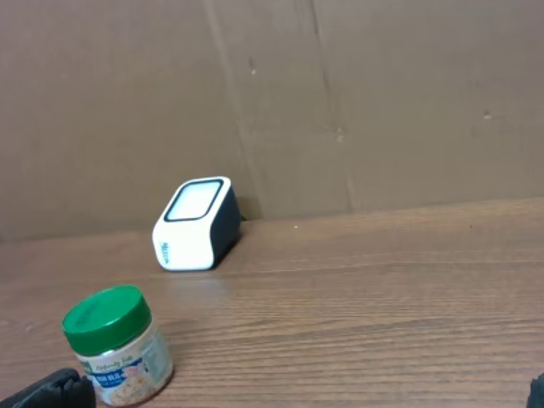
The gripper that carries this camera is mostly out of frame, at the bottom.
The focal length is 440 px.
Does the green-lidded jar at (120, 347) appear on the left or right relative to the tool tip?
Left.
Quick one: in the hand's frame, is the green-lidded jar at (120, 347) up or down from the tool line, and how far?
6.2 inches down.
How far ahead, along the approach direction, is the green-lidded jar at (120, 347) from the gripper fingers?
8.1 inches.
